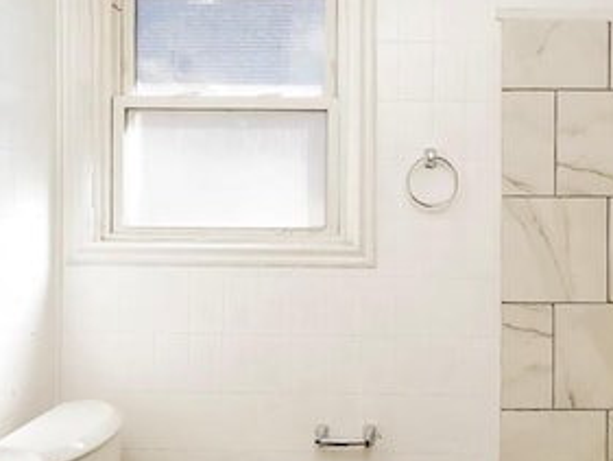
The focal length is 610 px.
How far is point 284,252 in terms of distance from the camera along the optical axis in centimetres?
186

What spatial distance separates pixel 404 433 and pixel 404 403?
0.30 feet

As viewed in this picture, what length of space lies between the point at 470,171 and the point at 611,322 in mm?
605

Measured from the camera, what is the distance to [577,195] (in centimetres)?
169

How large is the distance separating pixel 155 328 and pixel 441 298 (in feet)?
2.81

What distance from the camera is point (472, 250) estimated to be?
1766 millimetres

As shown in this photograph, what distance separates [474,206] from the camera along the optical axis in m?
1.76

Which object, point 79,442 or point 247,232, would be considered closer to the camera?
point 79,442

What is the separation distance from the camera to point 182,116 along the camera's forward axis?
200 centimetres

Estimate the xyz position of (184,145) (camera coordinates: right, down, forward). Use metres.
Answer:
(-0.37, -0.27, 2.01)

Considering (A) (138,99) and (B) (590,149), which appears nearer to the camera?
(B) (590,149)

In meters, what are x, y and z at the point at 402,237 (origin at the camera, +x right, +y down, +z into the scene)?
(0.29, 0.02, 1.80)

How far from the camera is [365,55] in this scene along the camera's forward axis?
178cm

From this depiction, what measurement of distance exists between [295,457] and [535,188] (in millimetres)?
1067

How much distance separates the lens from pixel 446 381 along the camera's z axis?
70.8 inches

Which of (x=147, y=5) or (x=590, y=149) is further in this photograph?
(x=147, y=5)

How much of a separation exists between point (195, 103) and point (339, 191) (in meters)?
0.52

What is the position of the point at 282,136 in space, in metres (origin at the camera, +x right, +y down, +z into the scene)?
(-0.06, -0.30, 1.97)

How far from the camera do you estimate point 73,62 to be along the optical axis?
6.35 ft

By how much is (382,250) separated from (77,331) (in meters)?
0.94

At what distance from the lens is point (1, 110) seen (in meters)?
1.70
